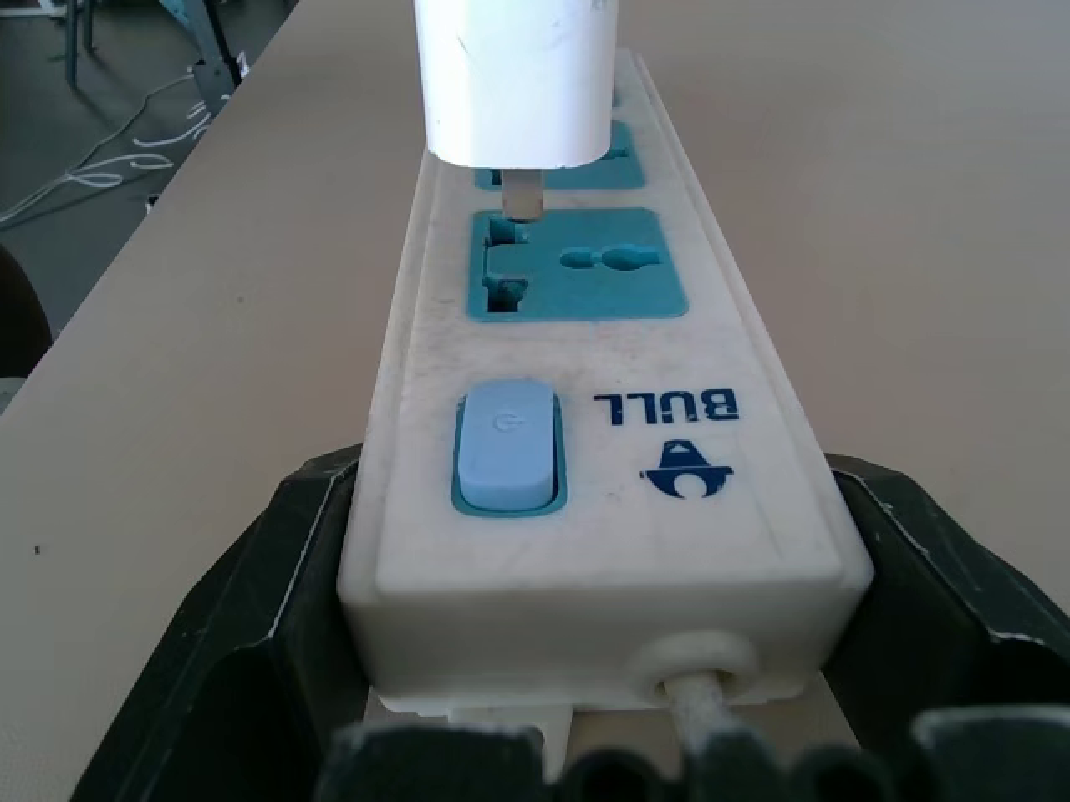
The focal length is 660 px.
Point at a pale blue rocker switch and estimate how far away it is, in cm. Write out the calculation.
Pixel: (504, 445)
Endpoints: (458, 445), (554, 445)
Span in pixels = 554 - 458 = 96 px
True span ≈ 1.1 cm
Depth = focal length × true span / span in pixels = 660 × 1.1 / 96 = 7.6 cm
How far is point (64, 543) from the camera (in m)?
0.121
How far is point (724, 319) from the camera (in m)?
0.095
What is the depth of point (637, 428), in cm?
7.9
